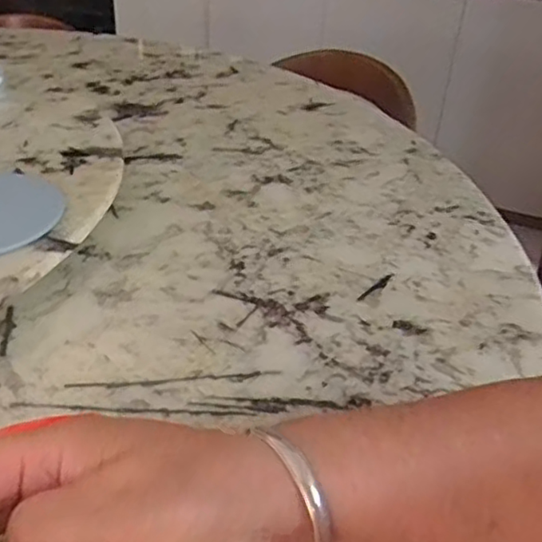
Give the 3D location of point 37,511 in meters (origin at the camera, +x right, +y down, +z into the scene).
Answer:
(-0.086, 0.088, 0.223)

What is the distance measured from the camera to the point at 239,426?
398 mm

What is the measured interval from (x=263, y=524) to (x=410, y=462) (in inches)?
2.83

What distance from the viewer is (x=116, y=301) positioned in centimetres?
49.9

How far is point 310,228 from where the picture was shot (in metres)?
0.596

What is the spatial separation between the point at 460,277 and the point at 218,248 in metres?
0.209

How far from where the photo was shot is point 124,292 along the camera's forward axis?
0.509 metres

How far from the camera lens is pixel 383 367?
448 mm

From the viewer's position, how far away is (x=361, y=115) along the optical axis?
2.615 ft

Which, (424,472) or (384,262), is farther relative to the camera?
(384,262)

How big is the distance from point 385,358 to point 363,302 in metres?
0.065

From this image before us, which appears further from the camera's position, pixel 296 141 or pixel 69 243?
pixel 296 141

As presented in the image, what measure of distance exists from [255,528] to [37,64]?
939mm

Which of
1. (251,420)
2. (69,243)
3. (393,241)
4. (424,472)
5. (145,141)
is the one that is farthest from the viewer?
(145,141)

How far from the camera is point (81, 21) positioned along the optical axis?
216.9 centimetres

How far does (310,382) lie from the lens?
0.434m

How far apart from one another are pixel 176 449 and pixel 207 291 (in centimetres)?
27.4

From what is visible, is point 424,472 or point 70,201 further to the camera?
point 70,201

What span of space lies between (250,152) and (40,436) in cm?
53.3

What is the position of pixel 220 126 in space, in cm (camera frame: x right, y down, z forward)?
(-6.5, -18.6, 79.4)

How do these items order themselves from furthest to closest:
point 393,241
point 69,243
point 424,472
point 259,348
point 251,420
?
point 393,241 > point 69,243 > point 259,348 > point 251,420 > point 424,472

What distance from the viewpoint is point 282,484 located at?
0.257 m

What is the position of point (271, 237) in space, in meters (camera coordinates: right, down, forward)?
(0.000, -0.031, 0.583)
